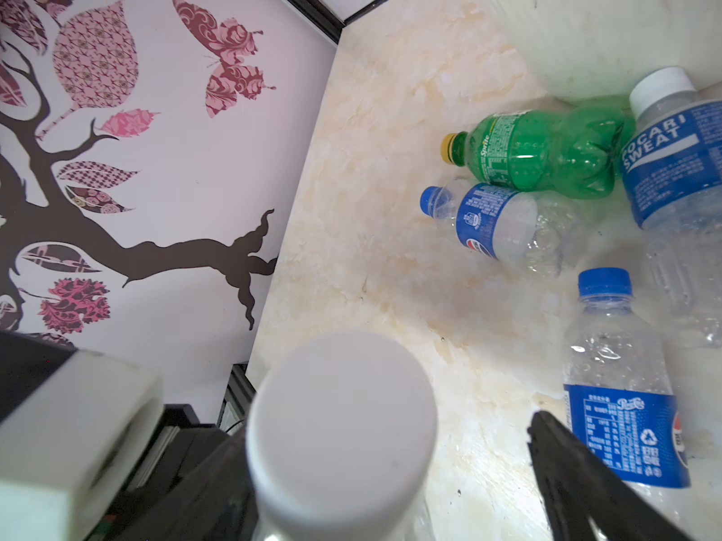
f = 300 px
(1) For the green Sprite bottle at pixel (526, 151) to end up horizontally centred in the image, which way sideways does it need to move?
Solution: Left.
(2) Is the claw hovering to the left of the yellow cap at pixel (451, 136)?
Solution: Yep.
(3) Would the gripper fingertips be able to reach the green label at pixel (496, 141) by moving at most 10 cm in a straight line?
Solution: Nope.
(4) Does a forward translation of 70 cm leave the gripper's fingertips short of the point level with the yellow cap at pixel (451, 136)?
Solution: Nope.
